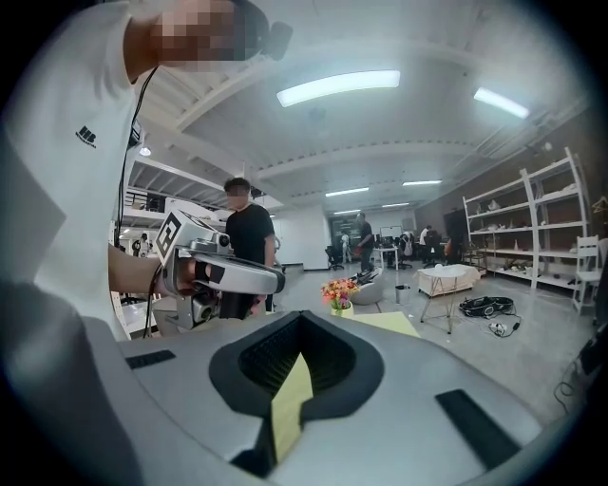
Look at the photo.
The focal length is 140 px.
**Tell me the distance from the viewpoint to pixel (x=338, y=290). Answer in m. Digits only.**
0.50

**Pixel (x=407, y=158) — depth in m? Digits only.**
2.62

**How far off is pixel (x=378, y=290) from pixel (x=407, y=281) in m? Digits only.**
1.47

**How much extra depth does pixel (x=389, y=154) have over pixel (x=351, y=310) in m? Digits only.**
1.84

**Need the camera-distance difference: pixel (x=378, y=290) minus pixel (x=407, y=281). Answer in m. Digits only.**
-0.75

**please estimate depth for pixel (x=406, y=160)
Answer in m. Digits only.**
2.74

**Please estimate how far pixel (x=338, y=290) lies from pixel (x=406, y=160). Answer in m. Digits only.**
3.90

